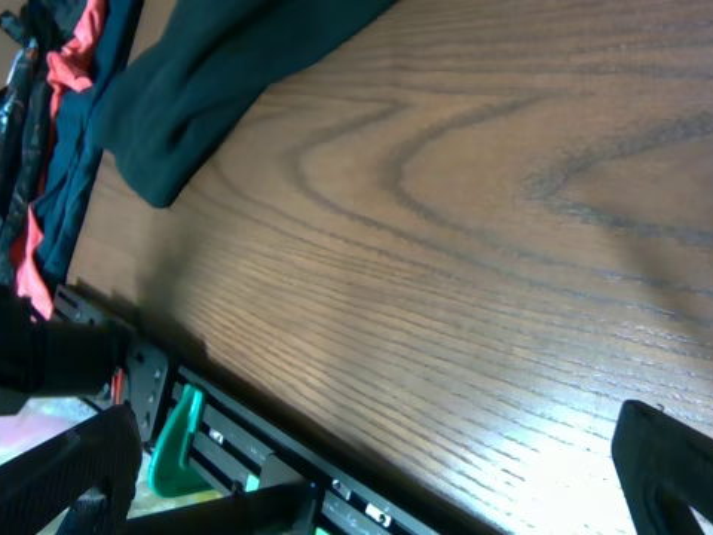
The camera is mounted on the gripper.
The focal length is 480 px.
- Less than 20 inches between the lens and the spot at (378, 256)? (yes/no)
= Yes
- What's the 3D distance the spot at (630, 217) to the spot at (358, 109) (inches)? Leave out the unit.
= 7.2
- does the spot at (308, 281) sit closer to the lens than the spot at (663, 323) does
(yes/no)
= No
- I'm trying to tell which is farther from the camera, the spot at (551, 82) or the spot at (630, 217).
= spot at (551, 82)
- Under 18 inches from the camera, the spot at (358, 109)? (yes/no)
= Yes
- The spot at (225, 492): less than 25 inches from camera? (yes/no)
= Yes
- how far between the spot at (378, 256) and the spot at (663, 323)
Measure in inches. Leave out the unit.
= 5.9
